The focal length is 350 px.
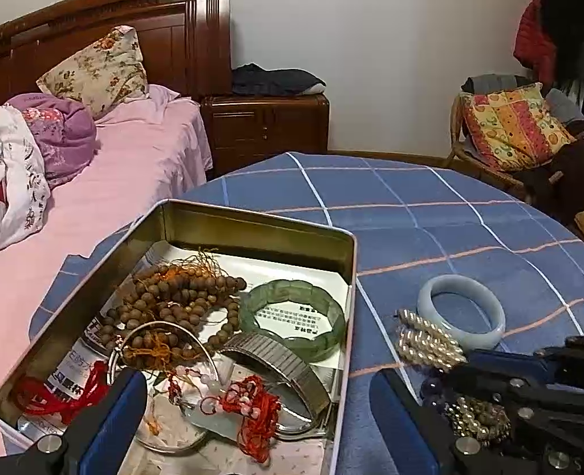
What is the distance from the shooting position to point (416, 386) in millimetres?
191

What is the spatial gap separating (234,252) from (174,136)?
89.2 centimetres

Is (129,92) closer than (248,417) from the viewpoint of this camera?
No

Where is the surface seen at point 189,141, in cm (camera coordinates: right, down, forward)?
(-33.3, -32.5, 110.2)

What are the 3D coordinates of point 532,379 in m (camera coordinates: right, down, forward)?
(0.123, 0.065, 0.136)

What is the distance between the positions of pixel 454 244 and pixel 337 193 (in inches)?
5.14

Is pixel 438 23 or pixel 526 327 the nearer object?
pixel 526 327

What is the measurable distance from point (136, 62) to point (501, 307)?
1.494 meters

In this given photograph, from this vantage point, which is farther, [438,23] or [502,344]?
[438,23]

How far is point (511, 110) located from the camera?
113.0cm

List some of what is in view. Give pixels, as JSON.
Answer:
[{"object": "tin", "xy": [345, 251]}]

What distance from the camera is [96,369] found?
0.149 m

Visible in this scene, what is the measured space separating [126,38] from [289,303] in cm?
147.6

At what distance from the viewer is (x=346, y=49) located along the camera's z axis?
1654mm

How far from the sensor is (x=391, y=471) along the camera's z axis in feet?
0.478

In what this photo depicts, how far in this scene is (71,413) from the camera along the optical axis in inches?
5.18

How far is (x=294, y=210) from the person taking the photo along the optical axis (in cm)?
33.2

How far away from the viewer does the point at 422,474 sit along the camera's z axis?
0.066 meters
